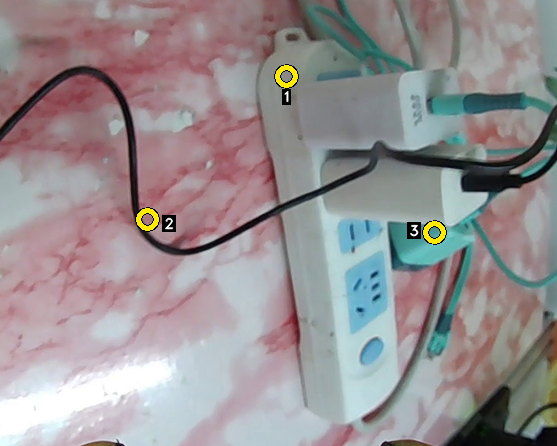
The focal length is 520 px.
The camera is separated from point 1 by 22 cm.
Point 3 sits 27 cm from the camera.
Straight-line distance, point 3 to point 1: 12 cm.
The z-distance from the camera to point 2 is 20 cm.
